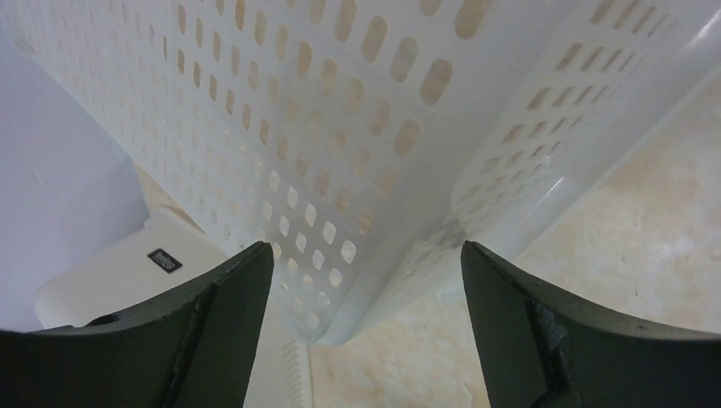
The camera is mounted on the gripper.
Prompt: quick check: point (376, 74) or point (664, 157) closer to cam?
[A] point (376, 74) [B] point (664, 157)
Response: A

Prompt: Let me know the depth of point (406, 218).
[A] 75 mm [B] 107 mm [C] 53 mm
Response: B

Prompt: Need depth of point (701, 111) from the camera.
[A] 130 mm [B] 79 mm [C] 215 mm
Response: A

